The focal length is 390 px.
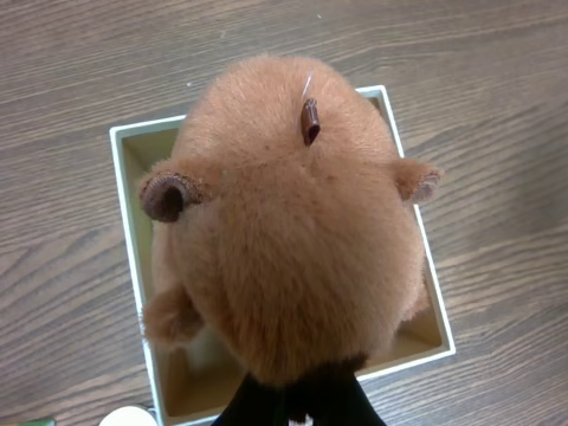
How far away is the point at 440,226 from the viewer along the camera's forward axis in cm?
35.7

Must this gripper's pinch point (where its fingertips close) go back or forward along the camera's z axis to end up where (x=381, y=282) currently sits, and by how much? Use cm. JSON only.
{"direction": "back", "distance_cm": 1.8}

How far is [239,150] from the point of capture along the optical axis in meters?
0.08

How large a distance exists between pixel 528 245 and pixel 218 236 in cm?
38.0

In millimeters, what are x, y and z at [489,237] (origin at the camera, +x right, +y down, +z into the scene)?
(198, 23, 359)

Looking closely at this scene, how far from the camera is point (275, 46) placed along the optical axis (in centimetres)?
37.8

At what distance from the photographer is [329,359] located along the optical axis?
0.239 ft

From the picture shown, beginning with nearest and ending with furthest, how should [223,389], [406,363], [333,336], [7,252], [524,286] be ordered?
[333,336], [406,363], [223,389], [7,252], [524,286]

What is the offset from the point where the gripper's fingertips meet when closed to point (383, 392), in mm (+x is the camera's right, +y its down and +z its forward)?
(83, 122, 234)

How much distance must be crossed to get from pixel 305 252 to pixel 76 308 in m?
0.32

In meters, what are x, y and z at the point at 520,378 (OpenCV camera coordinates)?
(0.217, 0.152, 0.338)

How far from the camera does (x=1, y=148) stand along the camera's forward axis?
0.34 metres

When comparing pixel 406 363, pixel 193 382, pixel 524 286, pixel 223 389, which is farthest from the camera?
pixel 524 286

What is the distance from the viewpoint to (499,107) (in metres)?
0.38

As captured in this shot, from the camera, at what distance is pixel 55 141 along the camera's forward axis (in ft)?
1.14

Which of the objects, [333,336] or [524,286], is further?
[524,286]

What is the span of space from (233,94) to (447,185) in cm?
32.4

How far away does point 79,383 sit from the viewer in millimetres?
316

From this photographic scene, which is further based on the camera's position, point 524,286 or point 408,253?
point 524,286

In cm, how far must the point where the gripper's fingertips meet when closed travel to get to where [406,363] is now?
16.9

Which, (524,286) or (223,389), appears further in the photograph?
(524,286)

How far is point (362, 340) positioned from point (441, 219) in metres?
0.32

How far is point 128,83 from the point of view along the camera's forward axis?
0.36 meters

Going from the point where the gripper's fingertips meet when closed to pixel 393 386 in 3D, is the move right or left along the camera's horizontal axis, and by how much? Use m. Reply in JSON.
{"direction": "right", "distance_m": 0.092}

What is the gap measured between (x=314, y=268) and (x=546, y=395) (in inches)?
15.24

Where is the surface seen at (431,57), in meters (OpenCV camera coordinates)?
(0.152, -0.160, 0.387)

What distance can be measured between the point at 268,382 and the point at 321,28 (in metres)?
0.39
